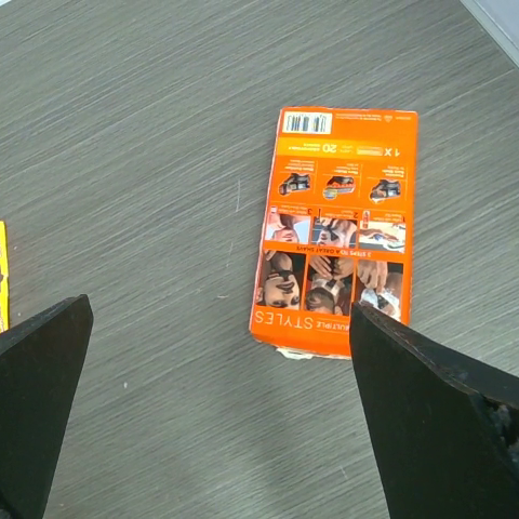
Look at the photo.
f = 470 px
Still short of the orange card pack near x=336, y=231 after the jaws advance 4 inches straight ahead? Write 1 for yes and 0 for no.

1

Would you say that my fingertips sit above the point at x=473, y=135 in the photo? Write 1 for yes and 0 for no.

0

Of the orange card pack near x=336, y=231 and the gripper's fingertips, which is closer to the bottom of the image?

the gripper's fingertips

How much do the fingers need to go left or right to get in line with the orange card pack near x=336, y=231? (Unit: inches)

right: 3.1

